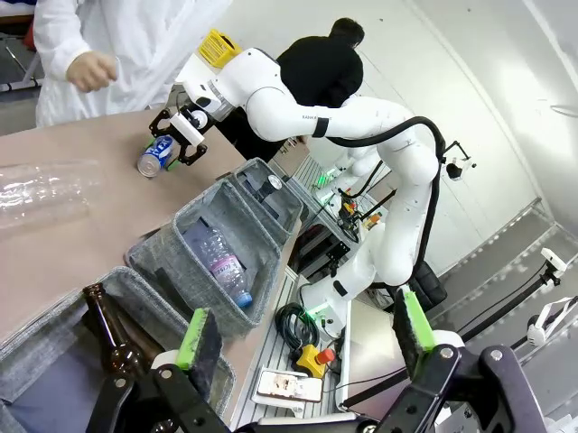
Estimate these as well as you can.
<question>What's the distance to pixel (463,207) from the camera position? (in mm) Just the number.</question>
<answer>3279</answer>
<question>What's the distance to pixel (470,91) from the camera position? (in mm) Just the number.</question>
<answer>2745</answer>
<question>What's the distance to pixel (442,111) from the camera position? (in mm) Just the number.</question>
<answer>2903</answer>
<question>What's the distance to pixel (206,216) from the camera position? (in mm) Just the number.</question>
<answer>711</answer>
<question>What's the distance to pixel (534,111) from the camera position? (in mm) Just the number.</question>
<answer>2156</answer>
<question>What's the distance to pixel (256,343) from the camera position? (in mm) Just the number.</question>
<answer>609</answer>
